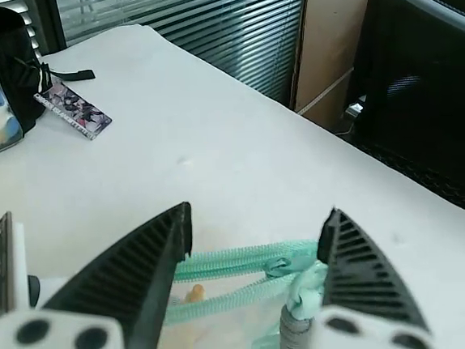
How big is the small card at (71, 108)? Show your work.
Physical span ≈ 9.3 cm
Opposite edges: (47, 90), (102, 130)
Span in pixels = √((102 − 47)² + (130 − 90)²) = 68 px
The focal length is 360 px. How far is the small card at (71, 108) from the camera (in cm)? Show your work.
Depth = focal length × physical span / span in pixels = 360 × 9.3 / 68 = 49.2 cm
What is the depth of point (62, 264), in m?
0.380
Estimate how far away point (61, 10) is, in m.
0.687
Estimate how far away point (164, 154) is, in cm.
50.1
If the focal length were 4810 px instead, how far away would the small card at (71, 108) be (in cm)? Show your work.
Depth = focal length × physical span / span in pixels = 4810 × 9.3 / 68 = 657.8 cm
